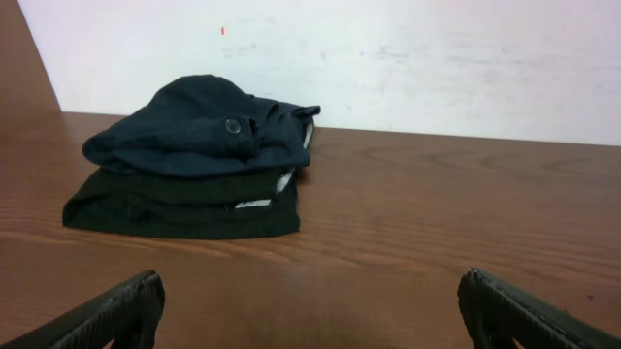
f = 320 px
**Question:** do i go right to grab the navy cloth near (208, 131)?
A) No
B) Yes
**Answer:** A

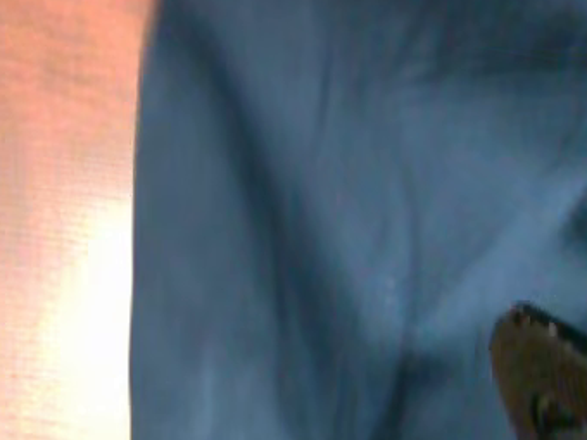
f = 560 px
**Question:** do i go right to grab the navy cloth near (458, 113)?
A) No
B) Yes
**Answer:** B

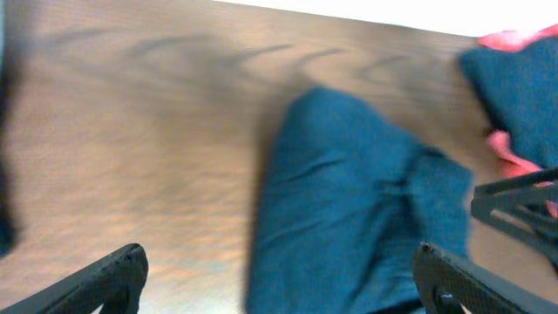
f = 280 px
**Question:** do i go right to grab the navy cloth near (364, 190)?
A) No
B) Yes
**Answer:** B

